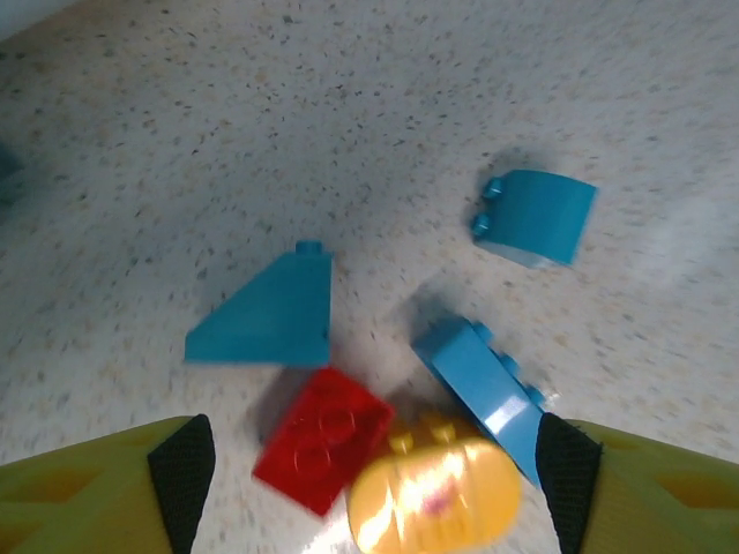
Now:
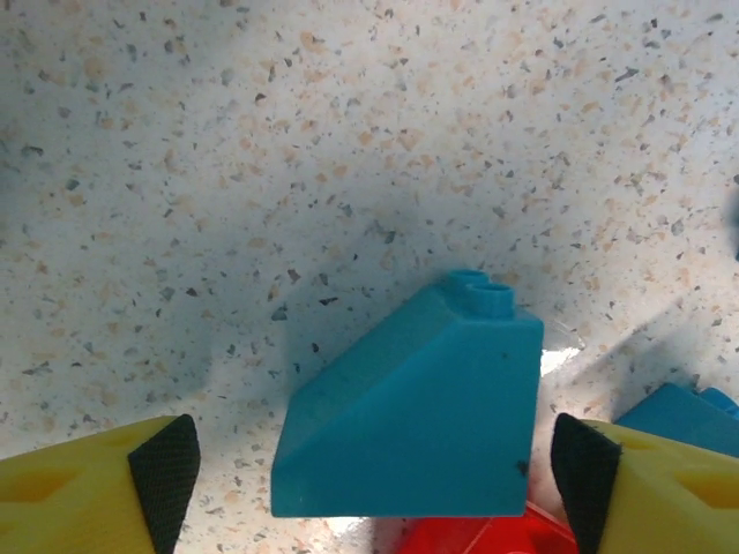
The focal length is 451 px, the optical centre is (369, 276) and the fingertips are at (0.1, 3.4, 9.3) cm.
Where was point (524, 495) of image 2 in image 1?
[329, 354]
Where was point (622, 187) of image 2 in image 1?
[403, 202]
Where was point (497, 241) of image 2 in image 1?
[331, 232]
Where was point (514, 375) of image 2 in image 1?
[315, 280]
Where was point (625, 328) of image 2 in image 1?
[413, 285]
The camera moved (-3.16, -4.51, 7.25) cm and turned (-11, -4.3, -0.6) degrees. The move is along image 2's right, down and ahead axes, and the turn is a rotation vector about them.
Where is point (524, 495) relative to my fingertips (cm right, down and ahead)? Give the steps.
Same point in image 1: (329, 354)
Lens distortion: small
With the camera's turn undone = (329, 354) rotated by (11, 4.3, 0.6) degrees = (363, 266)
Shift in y = 266 − 495 = -229 px
Pixels from centre = 266 − 276 = -10 px
Depth = (focal length × move down − pixels from centre × move ahead) ÷ shift = (451 × (-4.51) − (-10) × 7.25) ÷ (-229) = (-2034.01 − (-72.5)) ÷ (-229) = -1961.51 ÷ (-229) = 8.6 cm
Right of the camera = (x − centre x) × depth ÷ focal length = (524 − 369) × 8.6 ÷ 451 = 3.0 cm
Down from the camera = (y − centre y) × depth ÷ focal length = (495 − 276) × 8.6 ÷ 451 = 4.2 cm
Offset = (right, down, depth) − fingertips = (3.0, 4.2, 8.6) − (0.1, 3.4, 9.3) = (2.9, 0.8, -0.7) cm
Between the fingers? maybe
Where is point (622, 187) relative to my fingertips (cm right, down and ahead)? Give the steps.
Same point in image 1: (403, 202)
Lens distortion: small
With the camera's turn undone = (403, 202) rotated by (11, 4.3, 0.6) degrees = (441, 108)
Shift in x = 441 − 622 = -181 px
Pixels from centre = 441 − 369 = 72 px
Depth = (focal length × move right − pixels from centre × move ahead) ÷ shift = (451 × (-3.16) − 72 × 7.25) ÷ (-181) = (-1425.16 − 522) ÷ (-181) = -1947.16 ÷ (-181) = 10.8 cm
Right of the camera = (x − centre x) × depth ÷ focal length = (622 − 369) × 10.8 ÷ 451 = 6.1 cm
Down from the camera = (y − centre y) × depth ÷ focal length = (187 − 276) × 10.8 ÷ 451 = -2.1 cm
Offset = (right, down, depth) − fingertips = (6.1, -2.1, 10.8) − (0.1, 3.4, 9.3) = (6.0, -5.5, 1.5) cm
Between the fingers? no
